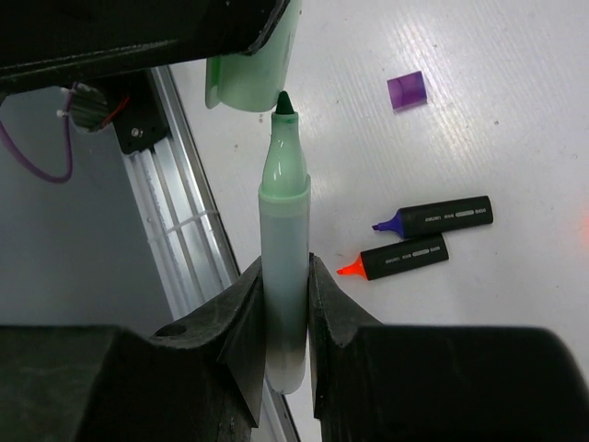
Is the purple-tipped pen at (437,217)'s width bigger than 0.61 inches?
Yes
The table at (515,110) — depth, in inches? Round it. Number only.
12
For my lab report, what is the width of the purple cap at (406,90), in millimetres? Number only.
30
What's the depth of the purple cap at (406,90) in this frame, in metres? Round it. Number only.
0.32
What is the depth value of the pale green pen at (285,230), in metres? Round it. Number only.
0.10
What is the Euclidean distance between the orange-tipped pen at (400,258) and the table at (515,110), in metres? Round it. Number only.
0.16
